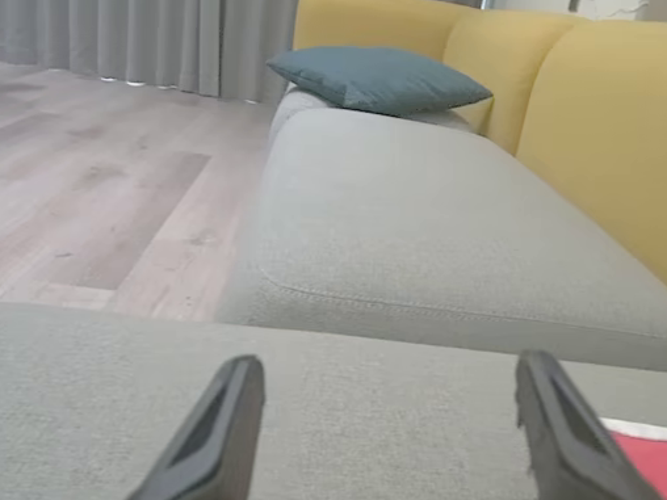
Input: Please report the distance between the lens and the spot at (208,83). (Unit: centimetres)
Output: 375.6
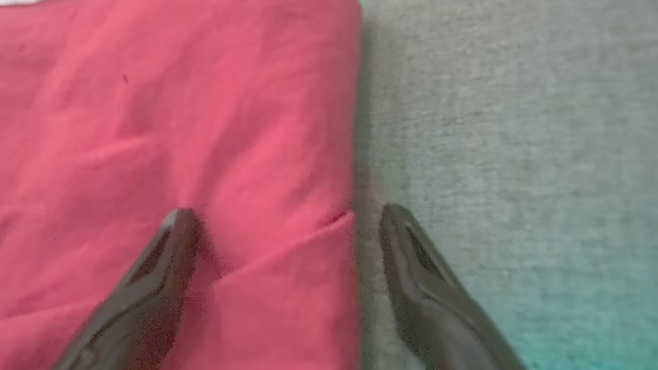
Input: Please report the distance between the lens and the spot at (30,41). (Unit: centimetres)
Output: 12.0
